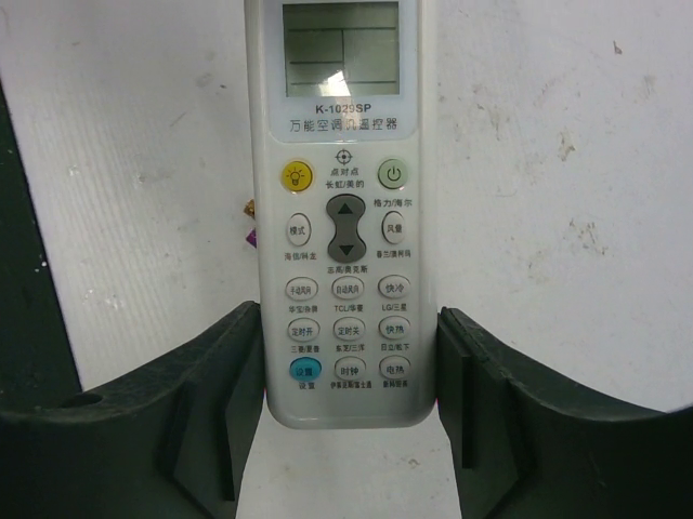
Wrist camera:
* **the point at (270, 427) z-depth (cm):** 28.8
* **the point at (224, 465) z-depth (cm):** 10.1
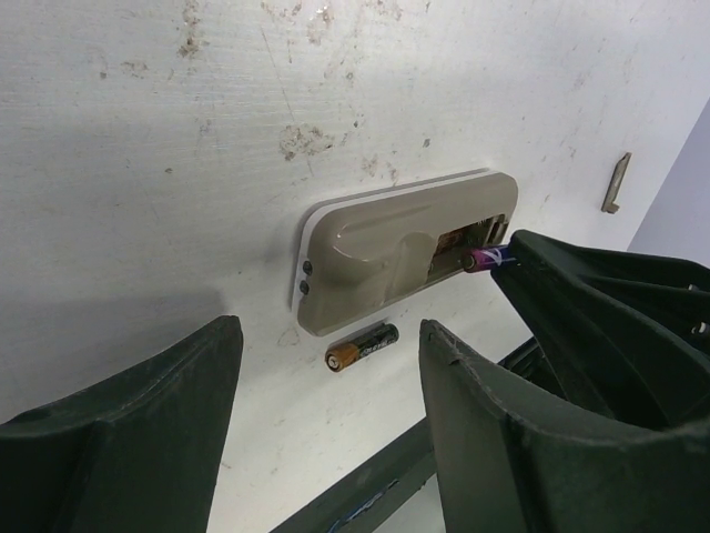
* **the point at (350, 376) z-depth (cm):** 24.6
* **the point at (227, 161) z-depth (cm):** 13.0
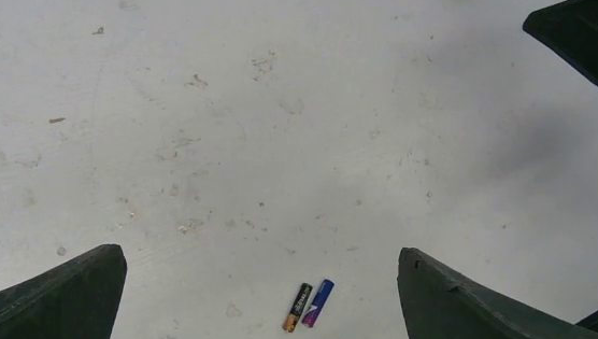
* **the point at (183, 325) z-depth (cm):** 35.9
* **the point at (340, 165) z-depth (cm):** 44.7
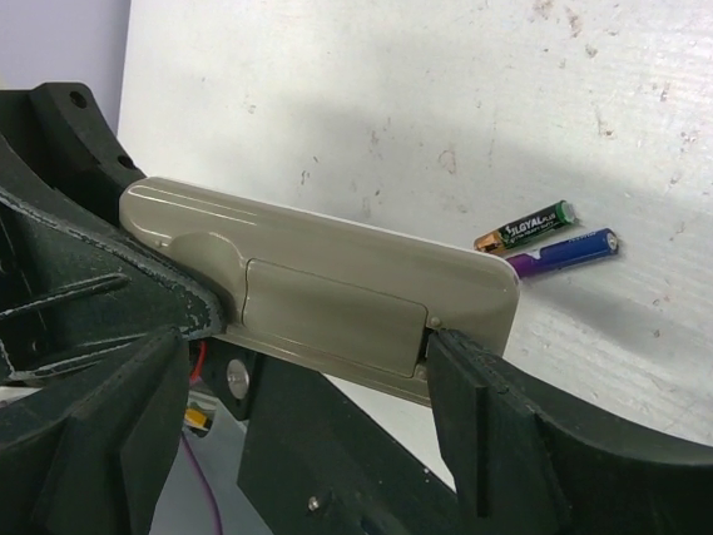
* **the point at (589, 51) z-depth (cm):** 21.1
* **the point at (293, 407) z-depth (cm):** 35.9
